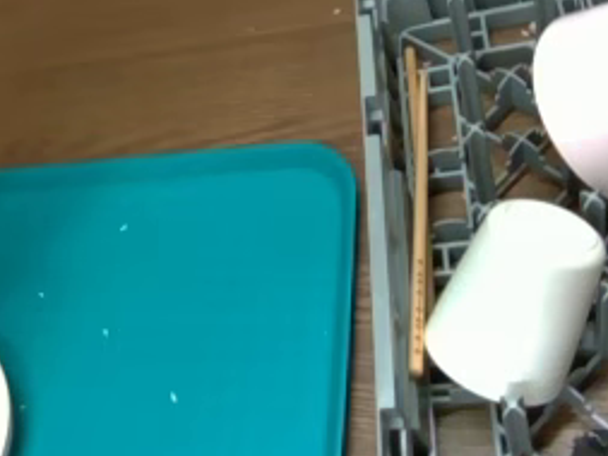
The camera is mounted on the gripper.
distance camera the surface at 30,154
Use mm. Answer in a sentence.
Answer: From the lens, the surface at 30,154 is about 683 mm away.
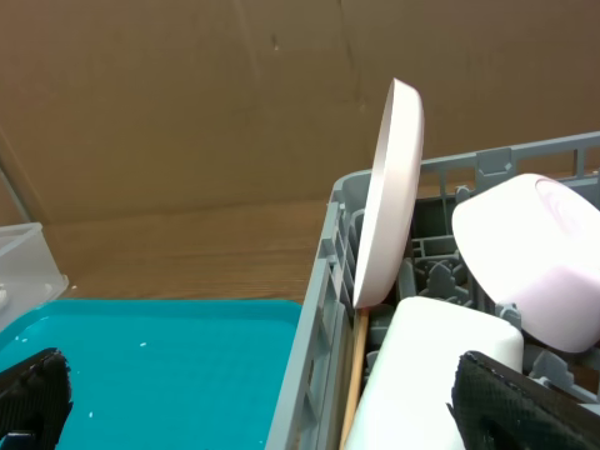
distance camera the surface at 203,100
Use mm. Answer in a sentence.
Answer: From the lens, the surface at 203,100 is about 648 mm away.
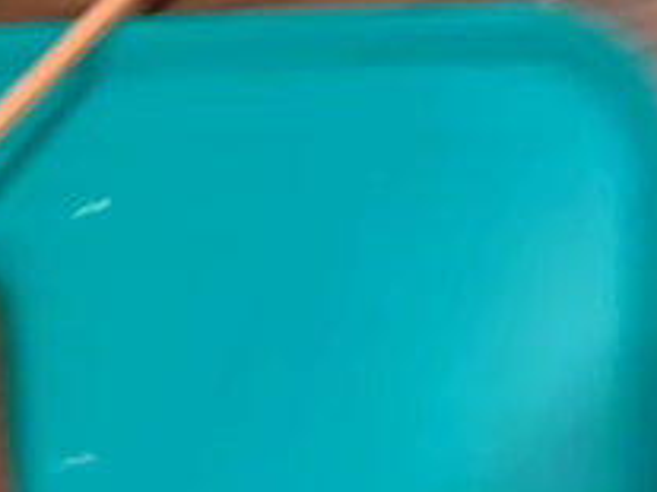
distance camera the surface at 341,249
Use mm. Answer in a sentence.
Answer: From the lens, the surface at 341,249 is about 310 mm away.
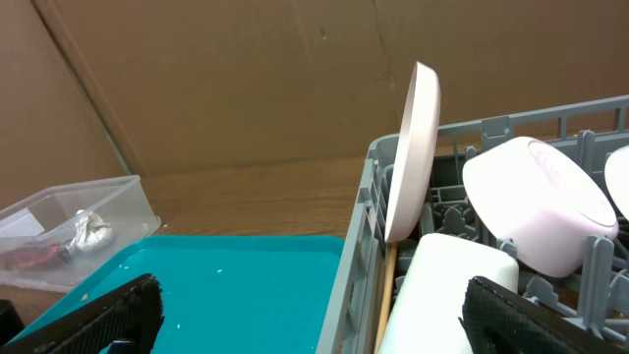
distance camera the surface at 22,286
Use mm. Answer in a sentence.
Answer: From the lens, the surface at 22,286 is about 546 mm away.
